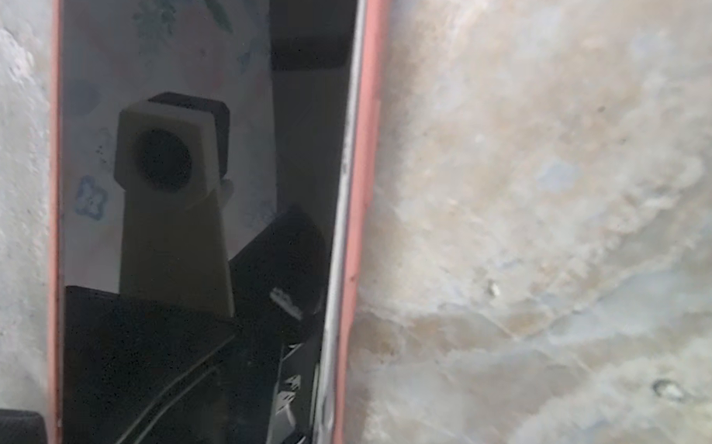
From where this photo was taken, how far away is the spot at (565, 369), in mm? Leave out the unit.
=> 100
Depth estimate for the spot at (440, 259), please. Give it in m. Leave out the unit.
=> 0.105
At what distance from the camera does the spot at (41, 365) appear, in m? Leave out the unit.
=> 0.133
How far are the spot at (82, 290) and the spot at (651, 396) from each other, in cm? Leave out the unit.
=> 11.8
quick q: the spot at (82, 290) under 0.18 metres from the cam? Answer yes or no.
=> yes
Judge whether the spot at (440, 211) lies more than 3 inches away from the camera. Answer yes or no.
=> yes
